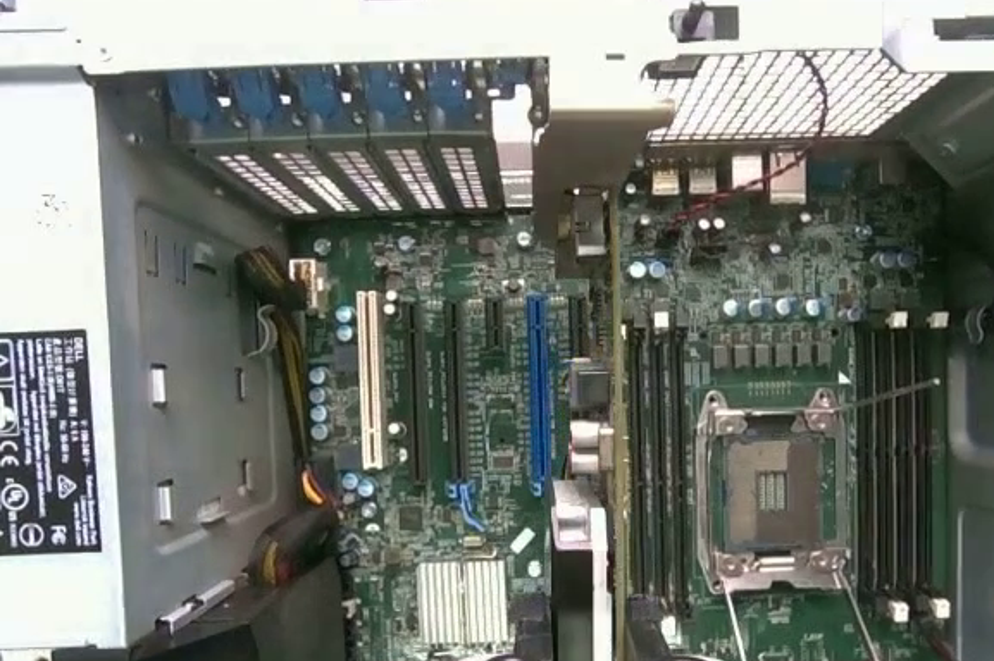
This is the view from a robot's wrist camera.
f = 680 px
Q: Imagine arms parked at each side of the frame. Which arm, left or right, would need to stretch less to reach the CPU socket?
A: Right.
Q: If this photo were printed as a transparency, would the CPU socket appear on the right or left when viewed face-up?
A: Right.
